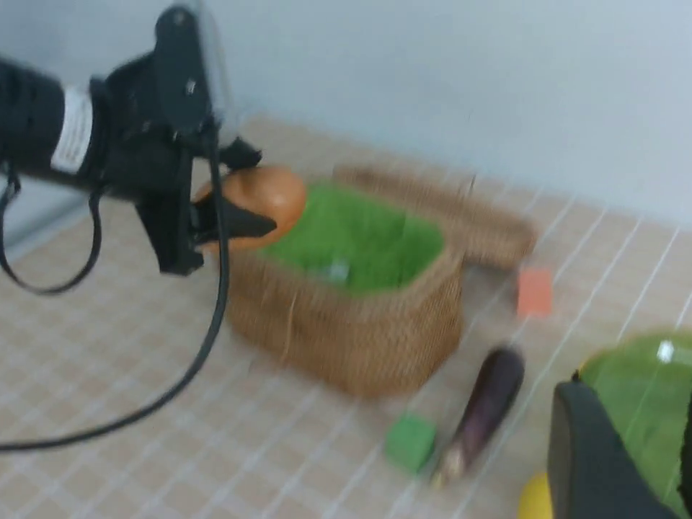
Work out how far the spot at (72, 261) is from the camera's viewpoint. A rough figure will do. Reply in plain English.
95 cm, roughly.
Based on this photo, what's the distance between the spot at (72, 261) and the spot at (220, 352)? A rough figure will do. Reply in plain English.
approx 32 cm
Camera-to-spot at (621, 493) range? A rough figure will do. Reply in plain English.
Estimated at 8 cm.
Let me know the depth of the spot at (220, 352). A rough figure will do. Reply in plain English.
Close to 77 cm.
